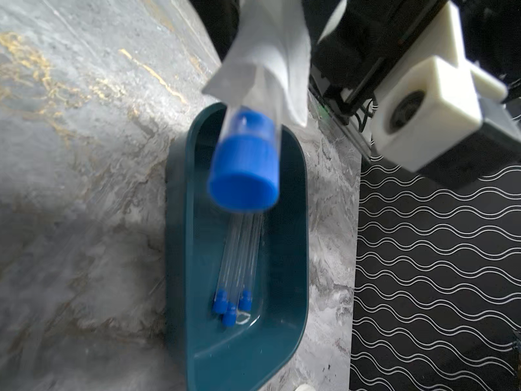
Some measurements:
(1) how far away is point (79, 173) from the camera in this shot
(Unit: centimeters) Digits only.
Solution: 16.3
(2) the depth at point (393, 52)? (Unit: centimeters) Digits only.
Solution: 12.4
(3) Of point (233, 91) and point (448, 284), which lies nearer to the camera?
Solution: point (233, 91)
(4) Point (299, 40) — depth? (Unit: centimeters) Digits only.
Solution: 6.9
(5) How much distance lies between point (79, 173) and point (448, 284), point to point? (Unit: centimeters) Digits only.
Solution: 70.3
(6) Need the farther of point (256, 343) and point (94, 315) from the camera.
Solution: point (256, 343)
